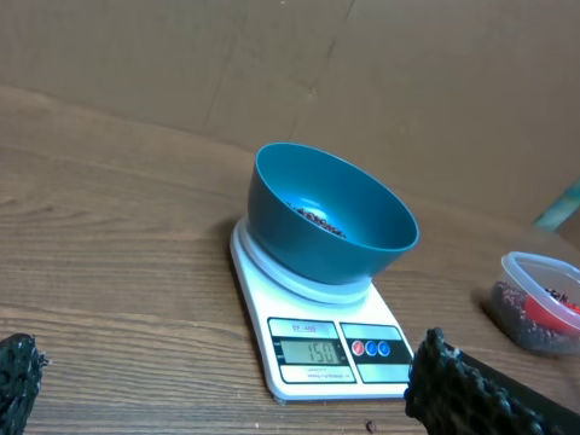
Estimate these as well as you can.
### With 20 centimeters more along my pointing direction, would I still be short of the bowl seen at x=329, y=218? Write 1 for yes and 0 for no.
1

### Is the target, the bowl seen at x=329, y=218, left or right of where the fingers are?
right

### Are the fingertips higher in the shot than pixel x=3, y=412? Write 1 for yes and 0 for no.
1

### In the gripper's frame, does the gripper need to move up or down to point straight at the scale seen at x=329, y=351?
down

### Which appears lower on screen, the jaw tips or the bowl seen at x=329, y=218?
the jaw tips

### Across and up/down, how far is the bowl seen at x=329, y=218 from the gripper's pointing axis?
11.0 centimeters right / 12.5 centimeters down

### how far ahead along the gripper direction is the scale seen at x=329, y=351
17.1 centimeters

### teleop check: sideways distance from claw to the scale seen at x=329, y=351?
8.0 centimeters right

